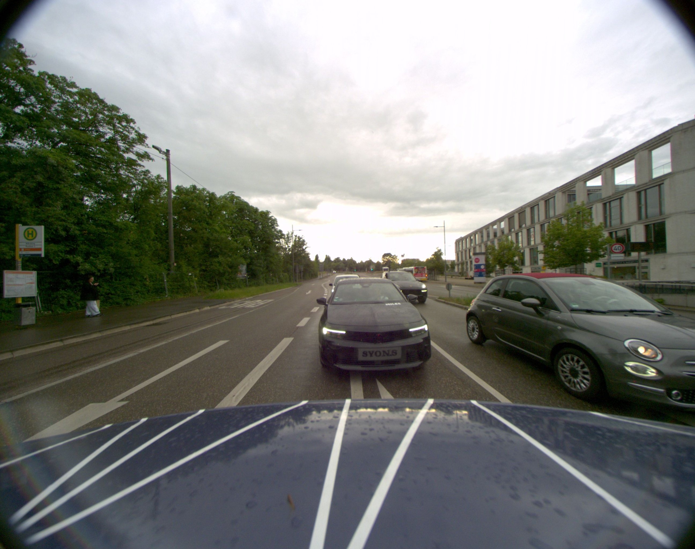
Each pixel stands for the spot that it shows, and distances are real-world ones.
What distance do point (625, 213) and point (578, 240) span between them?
21.1 meters

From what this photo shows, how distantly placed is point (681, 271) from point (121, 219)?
150ft

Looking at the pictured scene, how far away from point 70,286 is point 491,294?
57.6 ft

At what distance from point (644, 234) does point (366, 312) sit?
131 ft

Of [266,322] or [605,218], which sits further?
[605,218]

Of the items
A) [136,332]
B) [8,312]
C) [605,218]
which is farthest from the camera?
[605,218]

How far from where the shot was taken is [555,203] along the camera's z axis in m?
40.9

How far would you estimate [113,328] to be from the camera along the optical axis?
329 inches

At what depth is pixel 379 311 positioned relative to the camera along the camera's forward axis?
14.6 ft

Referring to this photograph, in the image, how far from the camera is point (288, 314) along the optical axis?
1085 cm

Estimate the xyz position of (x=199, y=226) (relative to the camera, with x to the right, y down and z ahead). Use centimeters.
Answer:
(-1550, -523, 2533)

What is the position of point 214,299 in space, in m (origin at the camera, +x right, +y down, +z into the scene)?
(-9.76, 1.58, 17.68)

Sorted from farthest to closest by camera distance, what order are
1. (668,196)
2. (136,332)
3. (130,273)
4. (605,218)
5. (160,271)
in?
(605,218) → (668,196) → (160,271) → (130,273) → (136,332)

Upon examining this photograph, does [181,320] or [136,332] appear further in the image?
[181,320]

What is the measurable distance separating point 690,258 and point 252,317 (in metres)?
38.9

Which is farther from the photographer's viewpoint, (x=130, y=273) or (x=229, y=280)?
(x=229, y=280)

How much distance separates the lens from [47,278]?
11.0m

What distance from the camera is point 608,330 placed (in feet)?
9.76

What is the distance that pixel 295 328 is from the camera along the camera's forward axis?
7832 mm

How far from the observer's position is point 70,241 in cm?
1223

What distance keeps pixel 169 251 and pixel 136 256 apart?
440 centimetres

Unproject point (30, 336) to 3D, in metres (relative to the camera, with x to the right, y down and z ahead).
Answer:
(-9.69, 1.79, 7.43)

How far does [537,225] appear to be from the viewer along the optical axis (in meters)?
45.5
